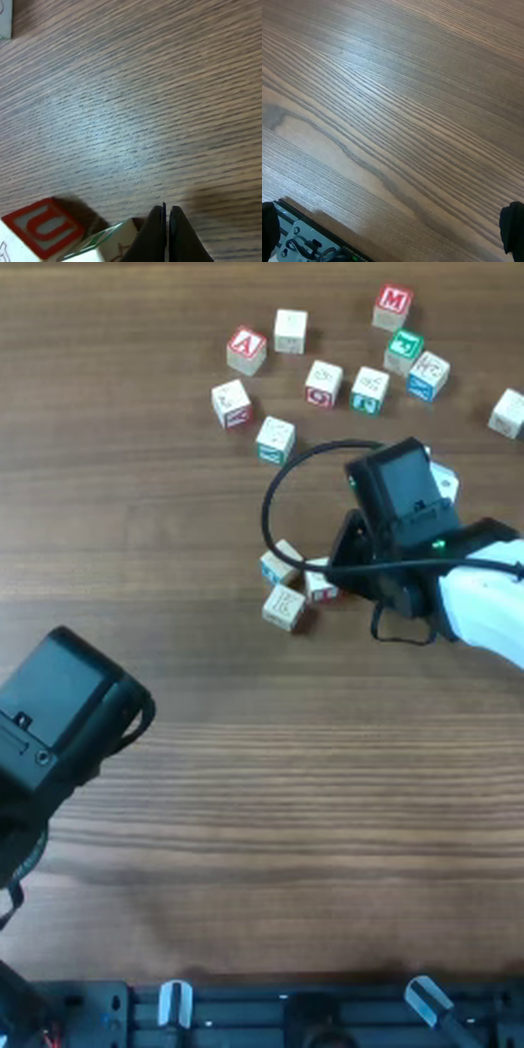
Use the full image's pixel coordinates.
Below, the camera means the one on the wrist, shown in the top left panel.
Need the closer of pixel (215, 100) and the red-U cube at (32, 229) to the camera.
Pixel (215, 100)
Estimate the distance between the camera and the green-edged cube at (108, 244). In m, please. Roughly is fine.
0.10 metres
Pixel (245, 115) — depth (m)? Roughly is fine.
0.09 metres
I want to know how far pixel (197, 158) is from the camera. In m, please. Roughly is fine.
0.10 metres
